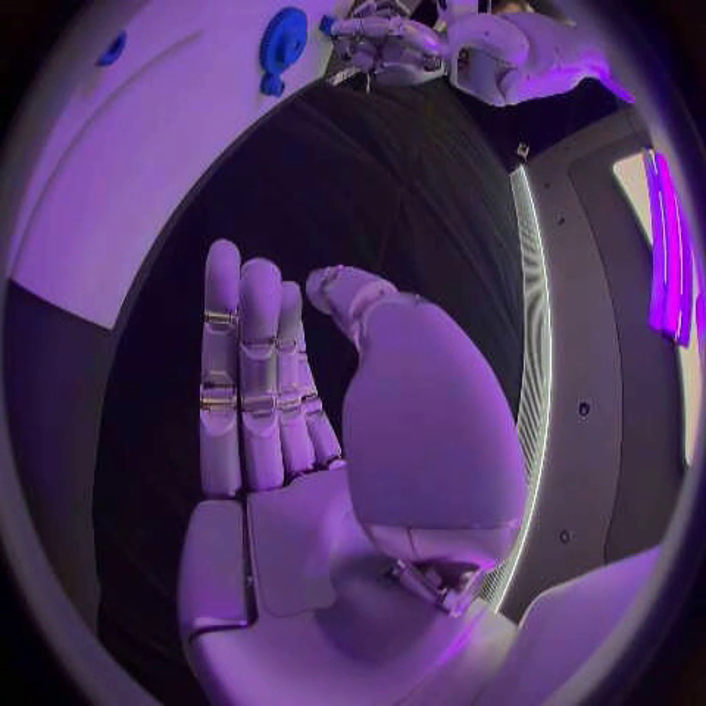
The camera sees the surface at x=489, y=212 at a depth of 42 inches.
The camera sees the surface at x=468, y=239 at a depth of 37 inches.
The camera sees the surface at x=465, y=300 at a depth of 35 inches.
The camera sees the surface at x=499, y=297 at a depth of 42 inches.
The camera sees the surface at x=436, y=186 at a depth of 33 inches.
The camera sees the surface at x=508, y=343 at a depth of 44 inches.
